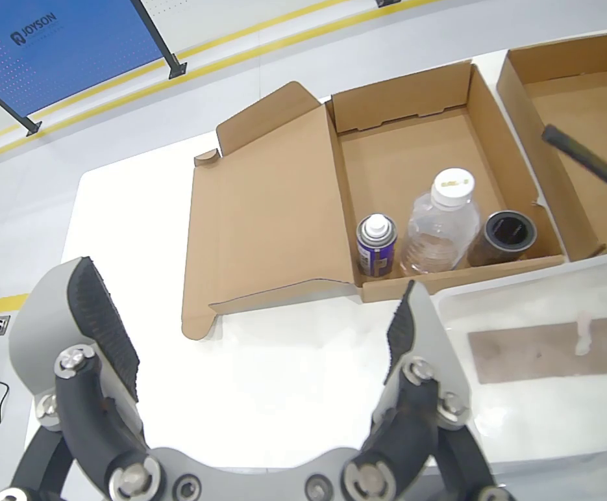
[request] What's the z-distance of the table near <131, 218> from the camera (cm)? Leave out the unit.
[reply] 58.3
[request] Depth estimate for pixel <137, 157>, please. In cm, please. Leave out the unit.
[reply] 65.3
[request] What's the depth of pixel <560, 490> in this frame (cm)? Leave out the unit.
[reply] 30.3
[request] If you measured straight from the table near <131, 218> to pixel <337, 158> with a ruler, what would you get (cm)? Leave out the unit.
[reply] 40.9
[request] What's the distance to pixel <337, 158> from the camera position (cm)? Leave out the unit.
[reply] 48.7
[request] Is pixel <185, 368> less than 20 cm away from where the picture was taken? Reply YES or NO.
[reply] NO.
